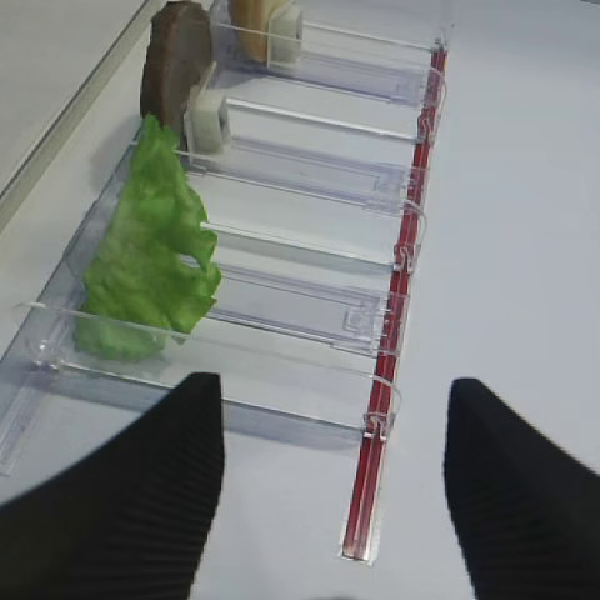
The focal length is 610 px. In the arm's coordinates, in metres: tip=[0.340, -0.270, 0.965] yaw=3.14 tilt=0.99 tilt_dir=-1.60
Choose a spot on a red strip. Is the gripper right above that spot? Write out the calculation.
Red strip: at (371, 453)
Spot straight below the gripper: (323, 568)
Gap right in the picture ≈ 0.023 m
Gap up in the picture ≈ 0.051 m
Picture right, in the arm's axes = (cos(yaw), sin(yaw)) = (cos(3.14), sin(3.14)) = (-1.000, 0.002)
Picture up, in the arm's axes = (-sin(yaw), cos(yaw)) = (-0.002, -1.000)
Move = gap right * picture right + gap up * picture up = 0.023 * (-1.000, 0.002) + 0.051 * (-0.002, -1.000) = (-0.023, -0.051) m
Target = tip + move = (0.340, -0.270) + (-0.023, -0.051) = (0.317, -0.321) m
Distance to move = sqrt((-0.023)^2 + (-0.051)^2) = 0.056 m
Lined up (within 0.02 m)? 0.056 >= 0.02, so no
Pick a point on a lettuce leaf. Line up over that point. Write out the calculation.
Lettuce leaf: at (153, 274)
Spot straight below the gripper: (323, 568)
Gap right in the picture ≈ -0.081 m
Gap up in the picture ≈ 0.114 m
Picture right, in the arm's axes = (cos(yaw), sin(yaw)) = (cos(3.14), sin(3.14)) = (-1.000, 0.002)
Picture up, in the arm's axes = (-sin(yaw), cos(yaw)) = (-0.002, -1.000)
Move = gap right * picture right + gap up * picture up = -0.081 * (-1.000, 0.002) + 0.114 * (-0.002, -1.000) = (0.081, -0.114) m
Target = tip + move = (0.340, -0.270) + (0.081, -0.114) = (0.421, -0.384) m
Distance to move = sqrt(0.081^2 + (-0.114)^2) = 0.140 m
Lined up before moving (within 0.02 m)? 0.140 >= 0.02, so no
